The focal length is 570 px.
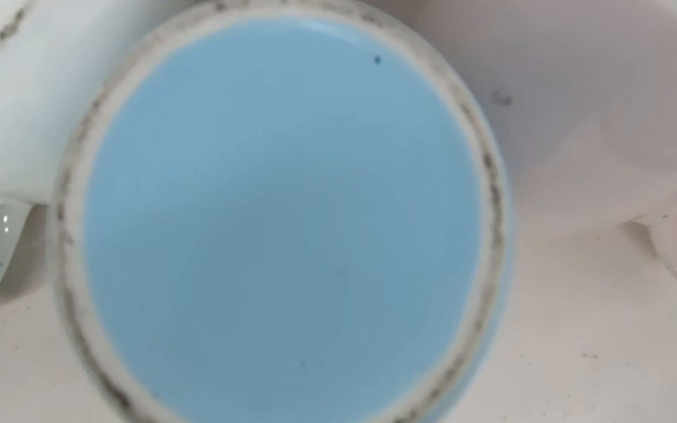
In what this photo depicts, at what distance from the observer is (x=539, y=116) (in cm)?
10.3

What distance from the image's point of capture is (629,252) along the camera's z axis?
176 millimetres

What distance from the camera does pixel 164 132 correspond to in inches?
2.82

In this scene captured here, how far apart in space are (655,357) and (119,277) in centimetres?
15.9

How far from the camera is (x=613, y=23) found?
0.273 ft

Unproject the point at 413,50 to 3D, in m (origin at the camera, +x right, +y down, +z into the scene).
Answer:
(0.009, -0.019, 0.074)

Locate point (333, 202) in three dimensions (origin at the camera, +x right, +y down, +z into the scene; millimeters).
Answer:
(-1, -1, 71)

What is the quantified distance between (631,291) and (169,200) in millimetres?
150

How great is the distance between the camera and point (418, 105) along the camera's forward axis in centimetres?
7.3

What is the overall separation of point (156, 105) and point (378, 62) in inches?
1.14

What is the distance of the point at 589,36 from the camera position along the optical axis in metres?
0.087

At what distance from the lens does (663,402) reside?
0.171 m

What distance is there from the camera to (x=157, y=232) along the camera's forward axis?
0.227ft

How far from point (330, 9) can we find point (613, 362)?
0.141m

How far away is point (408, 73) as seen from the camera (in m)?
0.074

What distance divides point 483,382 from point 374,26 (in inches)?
4.84

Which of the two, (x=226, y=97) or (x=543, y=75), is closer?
(x=226, y=97)

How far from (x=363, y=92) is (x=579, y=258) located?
124 mm

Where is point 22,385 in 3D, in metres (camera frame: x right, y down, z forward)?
(-0.095, 0.048, 0.166)
